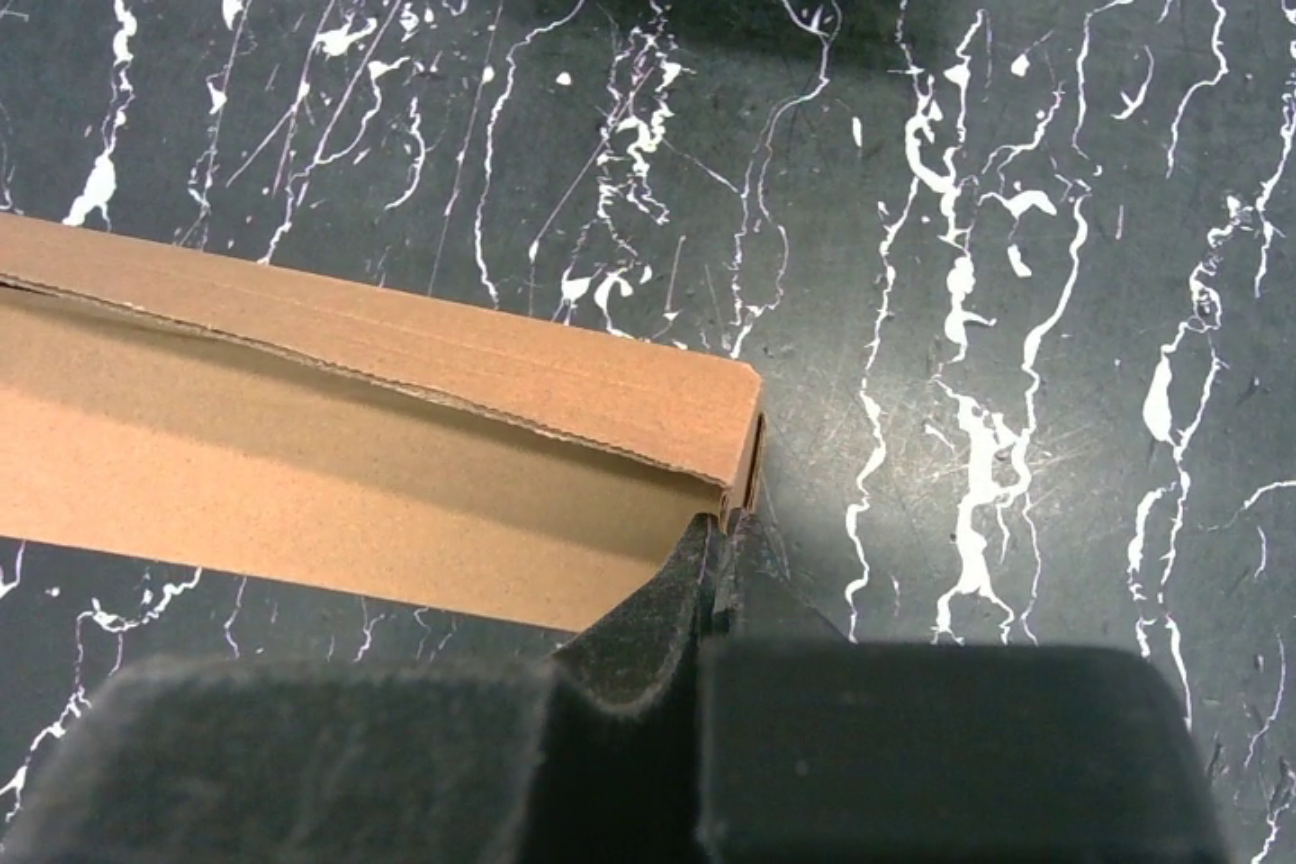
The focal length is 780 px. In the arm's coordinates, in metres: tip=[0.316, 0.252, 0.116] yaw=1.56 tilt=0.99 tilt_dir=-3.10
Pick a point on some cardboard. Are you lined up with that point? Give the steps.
Cardboard: at (278, 423)
Spot straight below the gripper: (761, 530)
Error right in the picture: about -0.099 m
Error up in the picture: about 0.024 m
Picture right, in the arm's axes = (cos(yaw), sin(yaw)) = (cos(1.56), sin(1.56)) = (0.011, 1.000)
Picture up, in the arm's axes = (-sin(yaw), cos(yaw)) = (-1.000, 0.011)
Move = error right * picture right + error up * picture up = -0.099 * (0.011, 1.000) + 0.024 * (-1.000, 0.011) = (-0.025, -0.099) m
Target = tip + move = (0.316, 0.252) + (-0.025, -0.099) = (0.291, 0.153) m
Length of the move = sqrt((-0.025)^2 + (-0.099)^2) = 0.102 m
Lined up (within 0.02 m)? 0.102 >= 0.02, so no
